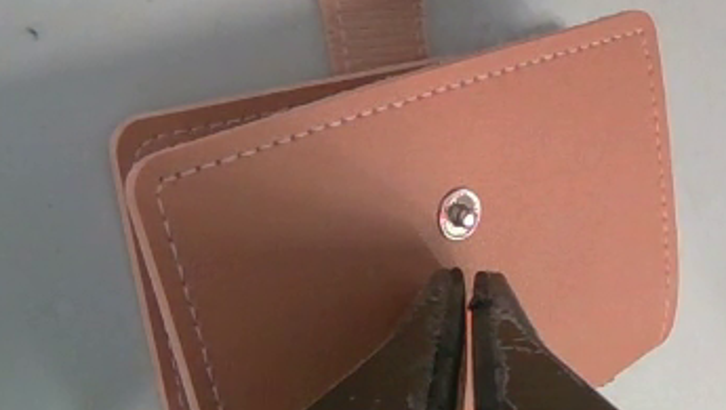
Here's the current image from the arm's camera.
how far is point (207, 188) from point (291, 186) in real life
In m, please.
Estimated: 0.012 m.

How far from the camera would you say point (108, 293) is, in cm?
Point (108, 293) sits about 14.2 cm away.

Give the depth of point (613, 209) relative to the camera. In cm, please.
It's about 16.9 cm away.

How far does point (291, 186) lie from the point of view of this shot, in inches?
Close to 5.1 in.

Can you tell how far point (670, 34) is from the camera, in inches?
Its depth is about 8.4 in.

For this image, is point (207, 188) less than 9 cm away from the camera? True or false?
False.

